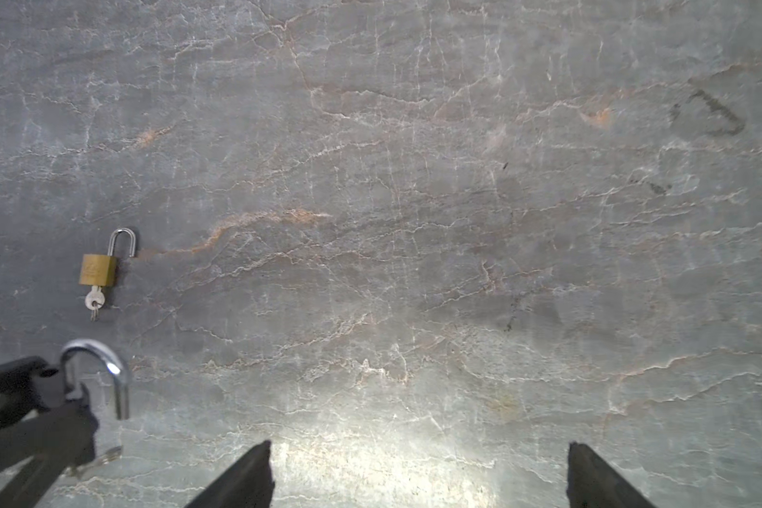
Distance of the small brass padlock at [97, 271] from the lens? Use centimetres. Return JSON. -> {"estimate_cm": 26.9}
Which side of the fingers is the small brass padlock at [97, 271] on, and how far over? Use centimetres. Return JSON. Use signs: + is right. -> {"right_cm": -26.4}
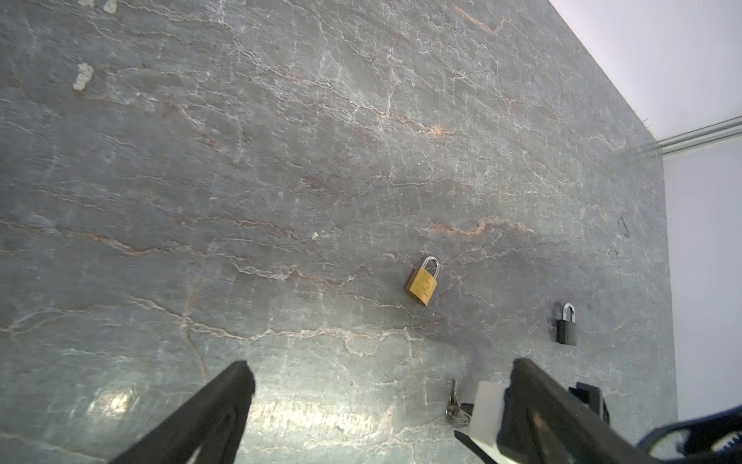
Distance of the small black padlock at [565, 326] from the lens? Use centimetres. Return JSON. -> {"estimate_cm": 33.7}
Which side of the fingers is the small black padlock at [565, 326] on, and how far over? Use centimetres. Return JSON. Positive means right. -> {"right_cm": 24.9}
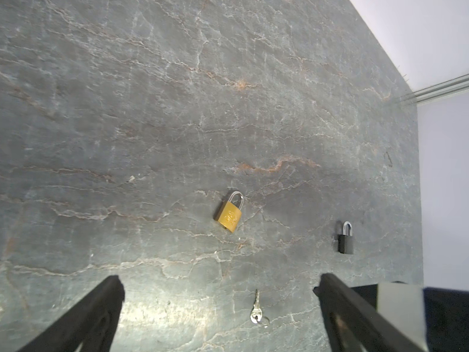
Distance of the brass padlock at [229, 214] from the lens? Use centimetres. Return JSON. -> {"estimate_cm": 21.8}
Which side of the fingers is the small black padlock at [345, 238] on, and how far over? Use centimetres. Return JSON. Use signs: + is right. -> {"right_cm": 21.7}
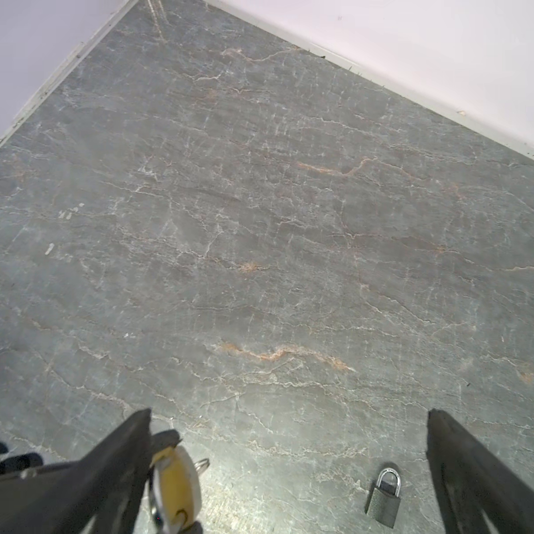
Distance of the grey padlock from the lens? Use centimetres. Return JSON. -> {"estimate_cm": 32.8}
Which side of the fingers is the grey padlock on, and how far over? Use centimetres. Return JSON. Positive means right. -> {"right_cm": 10.6}
